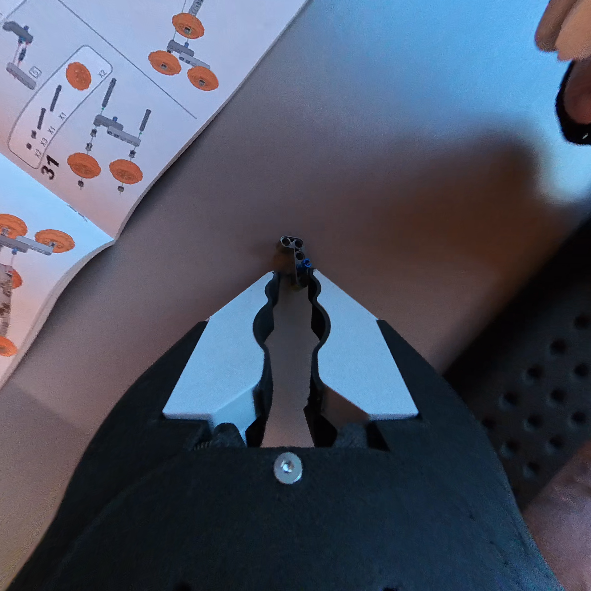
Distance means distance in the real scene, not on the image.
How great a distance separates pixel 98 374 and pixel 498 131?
293 millimetres

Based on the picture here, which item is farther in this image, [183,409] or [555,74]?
[555,74]

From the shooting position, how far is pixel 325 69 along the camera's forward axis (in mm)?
147

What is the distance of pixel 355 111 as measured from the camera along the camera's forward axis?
0.150 meters

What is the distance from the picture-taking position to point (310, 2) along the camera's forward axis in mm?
142

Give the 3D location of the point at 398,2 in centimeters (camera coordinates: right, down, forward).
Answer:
(6.1, -17.3, 14.6)

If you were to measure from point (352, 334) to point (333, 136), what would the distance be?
0.127 meters

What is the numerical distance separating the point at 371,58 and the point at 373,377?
18.3 cm

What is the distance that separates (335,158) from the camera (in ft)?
0.499

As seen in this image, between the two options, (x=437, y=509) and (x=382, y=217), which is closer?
(x=437, y=509)

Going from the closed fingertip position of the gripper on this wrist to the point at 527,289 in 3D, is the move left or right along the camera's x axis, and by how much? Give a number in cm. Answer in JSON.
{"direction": "right", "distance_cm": 15.7}

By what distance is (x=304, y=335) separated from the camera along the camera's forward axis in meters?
0.161

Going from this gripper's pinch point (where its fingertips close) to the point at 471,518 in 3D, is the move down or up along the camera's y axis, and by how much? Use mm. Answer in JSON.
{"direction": "down", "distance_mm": 53}

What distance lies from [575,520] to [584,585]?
44 millimetres

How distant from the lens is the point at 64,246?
13.1cm

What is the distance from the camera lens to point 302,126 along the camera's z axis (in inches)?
5.85

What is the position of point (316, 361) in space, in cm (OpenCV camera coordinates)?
(0.7, 2.1, 7.8)

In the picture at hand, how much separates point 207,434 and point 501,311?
198 mm

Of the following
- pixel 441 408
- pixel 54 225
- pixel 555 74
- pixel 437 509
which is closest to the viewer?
pixel 437 509

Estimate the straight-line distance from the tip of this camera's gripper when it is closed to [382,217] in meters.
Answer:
0.066

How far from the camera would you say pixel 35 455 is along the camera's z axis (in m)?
0.152

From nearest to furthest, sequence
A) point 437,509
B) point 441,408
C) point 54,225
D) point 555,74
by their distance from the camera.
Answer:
point 437,509 → point 441,408 → point 54,225 → point 555,74

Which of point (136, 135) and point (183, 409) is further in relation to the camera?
point (136, 135)

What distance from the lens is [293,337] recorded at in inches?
6.31

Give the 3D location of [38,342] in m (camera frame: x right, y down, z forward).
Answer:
(-0.152, 0.028, 0.146)

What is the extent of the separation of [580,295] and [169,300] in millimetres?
252

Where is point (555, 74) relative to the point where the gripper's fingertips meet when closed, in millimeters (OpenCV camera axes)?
(166, -127, 5)
